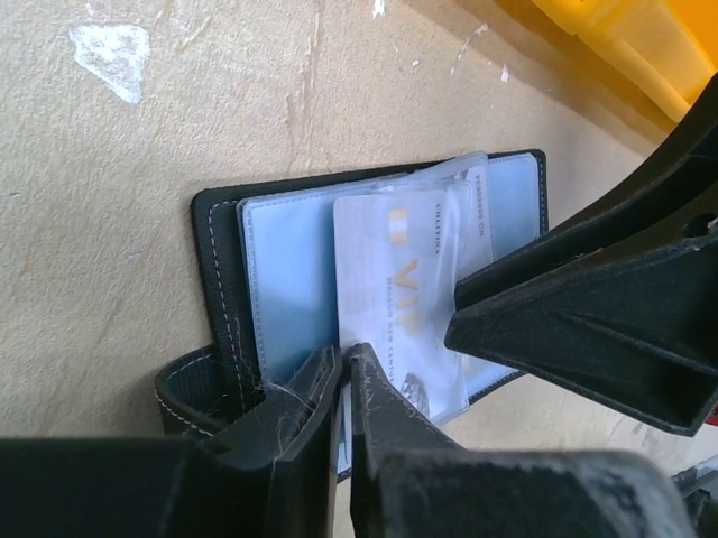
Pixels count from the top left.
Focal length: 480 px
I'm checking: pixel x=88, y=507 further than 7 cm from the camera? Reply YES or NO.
NO
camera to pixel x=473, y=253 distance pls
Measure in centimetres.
About 18.8 cm
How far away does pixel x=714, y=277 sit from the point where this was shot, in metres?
About 0.133 m
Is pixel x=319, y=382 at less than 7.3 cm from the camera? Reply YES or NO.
NO
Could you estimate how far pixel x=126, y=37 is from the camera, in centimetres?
About 11.2 cm
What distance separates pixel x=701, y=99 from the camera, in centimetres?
About 15.6 cm
